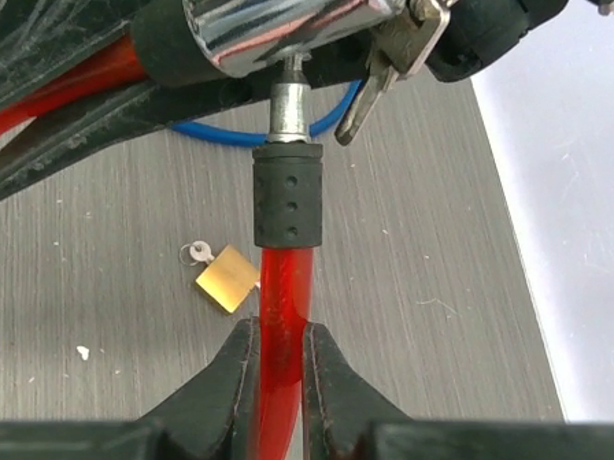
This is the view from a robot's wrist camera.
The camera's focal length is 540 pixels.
How far into the scene is the surface at 74,299, counting from the camera?

0.378 metres

Is the camera more than 0.3 metres away from the surface at 81,236? Write 1 for yes and 0 for no.

1

Report the depth value at the surface at 532,74.

0.705 metres

I want to know how far the surface at 576,312 is from the camera.

0.624 metres

Measure the straight-line distance from the surface at 488,237 to the surface at 532,74.

0.224 metres

